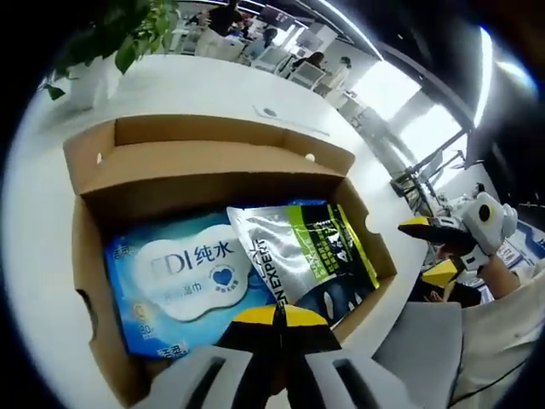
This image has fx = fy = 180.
Operator: How far off is the point at (192, 181) from whoever took this picture?
[a] 1.6 in
[b] 2.8 in
[c] 4.7 in
Robot: [c] 4.7 in
Operator: Depth reading at the point at (307, 243)?
[a] 12.4 in
[b] 3.2 in
[c] 24.3 in
[d] 6.3 in
Robot: [d] 6.3 in
Operator: Answer this for the image: the point at (341, 195) closer to the camera than the point at (374, 145)?
[a] No
[b] Yes
Robot: [b] Yes
Operator: Find the distance between the point at (223, 325) and the camera.
[a] 2.4 in
[b] 4.8 in
[c] 0.6 in
[d] 1.2 in
Robot: [b] 4.8 in
Operator: The point at (254, 151) or the point at (410, 175): which one is farther away from the camera?
[a] the point at (254, 151)
[b] the point at (410, 175)
Robot: [b] the point at (410, 175)
